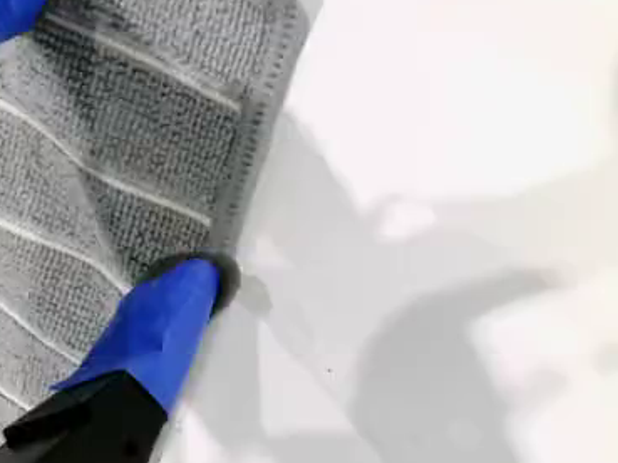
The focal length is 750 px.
Report the depth value at the surface at (x=580, y=64). Looks like 15.0 centimeters.
How far is the surface at (x=580, y=64) located from the surface at (x=29, y=133)? approx 12.7 centimeters
How far away from the viewer does the surface at (x=434, y=37) sit? Depth: 15.4 centimeters.
Camera-to-surface at (x=387, y=259) range? The depth is 17.6 centimeters.
Not the pixel distance, the real one: how far is the surface at (x=396, y=415) from the surface at (x=87, y=133)? Just about 10.1 centimeters.
